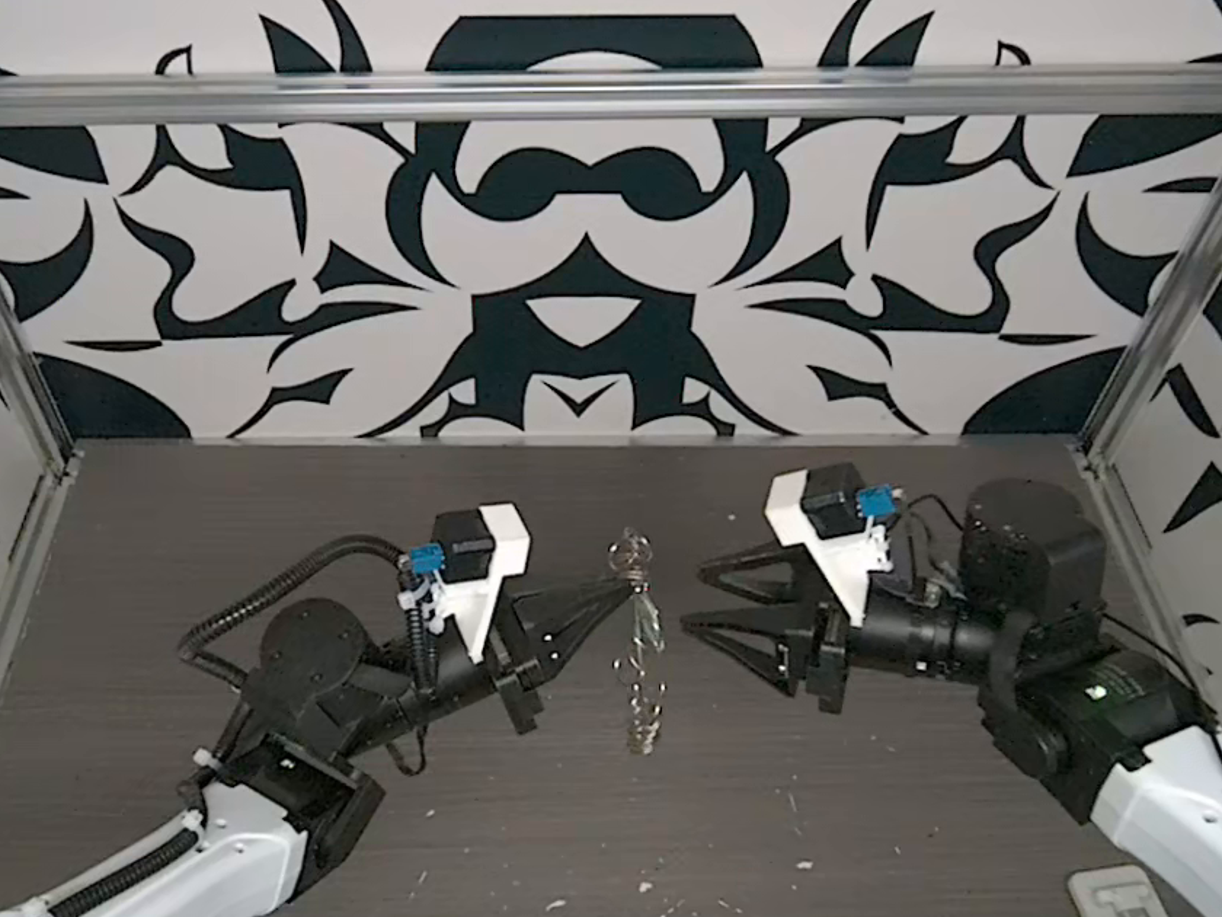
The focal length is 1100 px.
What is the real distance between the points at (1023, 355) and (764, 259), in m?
0.32
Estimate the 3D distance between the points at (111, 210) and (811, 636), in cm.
79.4
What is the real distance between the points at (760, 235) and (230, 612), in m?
0.76
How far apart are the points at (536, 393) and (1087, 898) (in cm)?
71.7
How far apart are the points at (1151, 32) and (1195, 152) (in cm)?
14.1
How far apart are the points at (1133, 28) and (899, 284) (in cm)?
29.0
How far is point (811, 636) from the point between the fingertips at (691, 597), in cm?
9.4
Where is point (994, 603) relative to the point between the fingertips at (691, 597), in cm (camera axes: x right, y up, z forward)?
14.6, 0.1, -10.6
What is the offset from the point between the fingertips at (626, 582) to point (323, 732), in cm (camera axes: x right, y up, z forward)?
-17.2, -8.0, -8.4
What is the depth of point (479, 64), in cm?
93.8
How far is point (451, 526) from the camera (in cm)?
60.1
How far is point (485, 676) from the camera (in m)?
0.65
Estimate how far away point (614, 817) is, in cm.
95.1
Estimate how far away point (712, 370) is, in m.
1.21
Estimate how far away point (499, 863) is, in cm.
92.7
